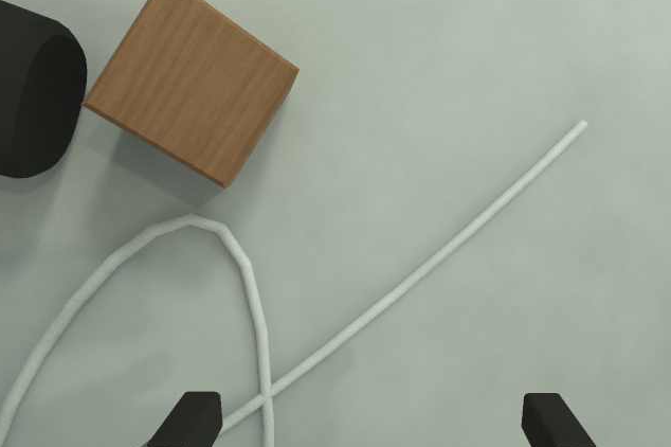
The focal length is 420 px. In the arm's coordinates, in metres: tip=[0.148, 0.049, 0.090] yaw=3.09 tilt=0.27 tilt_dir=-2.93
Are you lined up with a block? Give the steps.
Block: pixel (192, 84)
Going straight down, the gripper lands at: (320, 298)
Offset right in the image: about -0.038 m
Offset up in the image: about 0.073 m
Image right, in the arm's axes = (cos(yaw), sin(yaw)) = (cos(3.09), sin(3.09)) = (-0.999, 0.052)
Image up, in the arm's axes = (-sin(yaw), cos(yaw)) = (-0.052, -0.999)
Move = offset right * image right + offset up * image up = -0.038 * (-0.999, 0.052) + 0.073 * (-0.052, -0.999) = (0.034, -0.075) m
New position = tip + move = (0.148, 0.049) + (0.034, -0.075) = (0.182, -0.026) m
Distance to move = sqrt(0.034^2 + (-0.075)^2) = 0.082 m
Lined up (within 0.02 m)? 0.082 >= 0.02, so no
